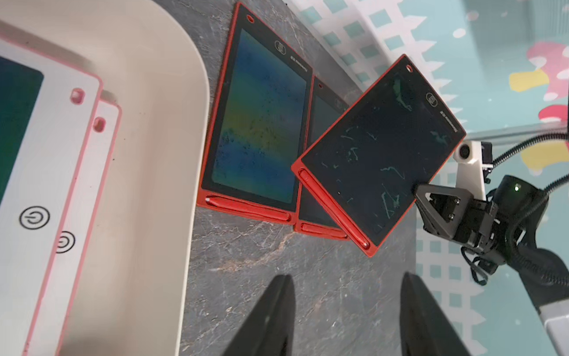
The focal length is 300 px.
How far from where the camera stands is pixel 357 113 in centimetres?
36.7

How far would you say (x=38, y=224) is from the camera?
8.32 inches

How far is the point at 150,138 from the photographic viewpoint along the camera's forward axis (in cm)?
26.3

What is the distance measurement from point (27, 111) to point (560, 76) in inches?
28.63

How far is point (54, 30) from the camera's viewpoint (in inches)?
8.86

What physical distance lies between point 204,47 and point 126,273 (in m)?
0.21

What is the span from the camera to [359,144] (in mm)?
361

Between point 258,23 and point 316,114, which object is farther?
point 316,114

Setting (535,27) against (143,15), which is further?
(535,27)

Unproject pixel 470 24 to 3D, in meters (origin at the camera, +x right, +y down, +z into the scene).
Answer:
(0.291, -0.225, 0.408)

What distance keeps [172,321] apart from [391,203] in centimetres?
26.2

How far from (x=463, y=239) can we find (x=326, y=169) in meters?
0.20

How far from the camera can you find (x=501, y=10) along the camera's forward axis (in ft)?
1.23

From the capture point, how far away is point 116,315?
24.3cm

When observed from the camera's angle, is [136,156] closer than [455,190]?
Yes

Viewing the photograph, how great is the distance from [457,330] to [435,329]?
80.1 cm

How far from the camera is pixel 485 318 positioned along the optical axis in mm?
653

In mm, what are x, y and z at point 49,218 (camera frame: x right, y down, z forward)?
(-143, 23, 215)

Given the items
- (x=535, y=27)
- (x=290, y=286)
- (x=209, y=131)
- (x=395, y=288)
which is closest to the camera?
(x=290, y=286)

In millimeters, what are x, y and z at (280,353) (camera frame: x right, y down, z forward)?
(0, 46, 87)

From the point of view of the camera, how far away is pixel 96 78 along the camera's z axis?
23.6 cm

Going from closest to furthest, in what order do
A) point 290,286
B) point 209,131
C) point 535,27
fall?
1. point 290,286
2. point 209,131
3. point 535,27

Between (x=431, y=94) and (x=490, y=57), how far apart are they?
18.4 cm
